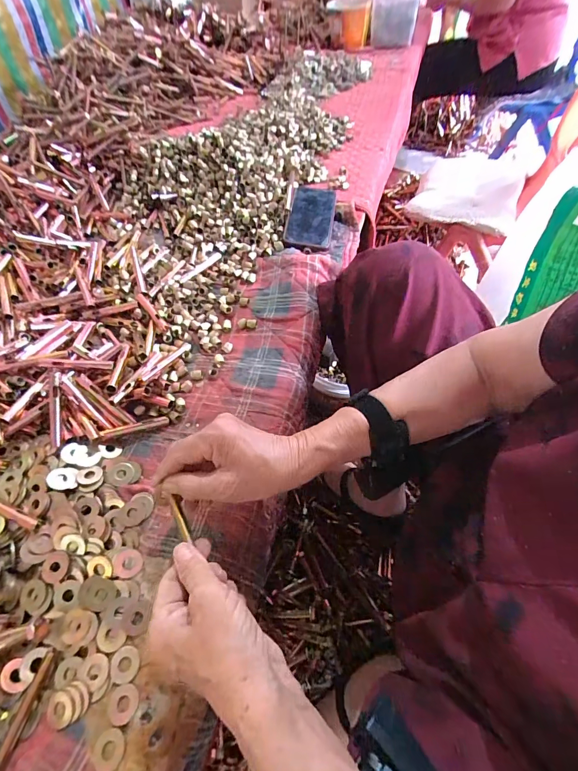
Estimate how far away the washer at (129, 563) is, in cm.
34.4
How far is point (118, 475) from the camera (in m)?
0.393
